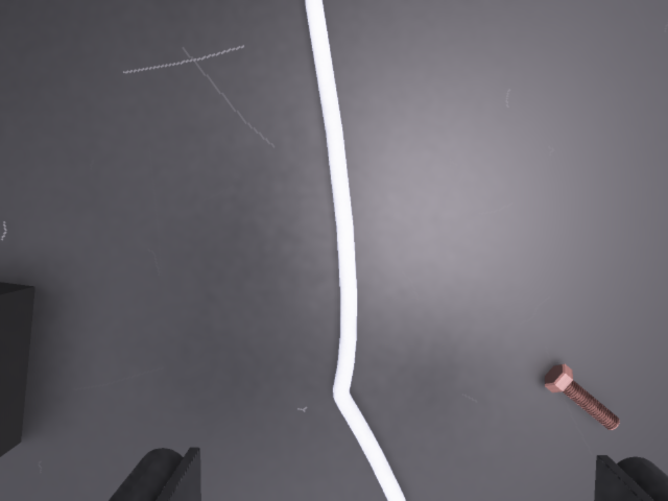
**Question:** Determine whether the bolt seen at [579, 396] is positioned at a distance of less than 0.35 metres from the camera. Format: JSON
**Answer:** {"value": true}

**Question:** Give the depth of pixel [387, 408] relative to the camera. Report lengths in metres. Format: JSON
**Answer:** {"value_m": 0.200}

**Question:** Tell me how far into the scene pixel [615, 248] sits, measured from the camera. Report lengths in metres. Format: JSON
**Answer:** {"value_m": 0.195}

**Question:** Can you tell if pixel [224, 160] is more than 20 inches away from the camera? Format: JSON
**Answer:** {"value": false}

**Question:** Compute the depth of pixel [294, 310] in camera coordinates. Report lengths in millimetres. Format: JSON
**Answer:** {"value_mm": 198}

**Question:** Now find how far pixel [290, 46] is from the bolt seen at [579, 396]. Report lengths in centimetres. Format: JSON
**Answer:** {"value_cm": 16.2}

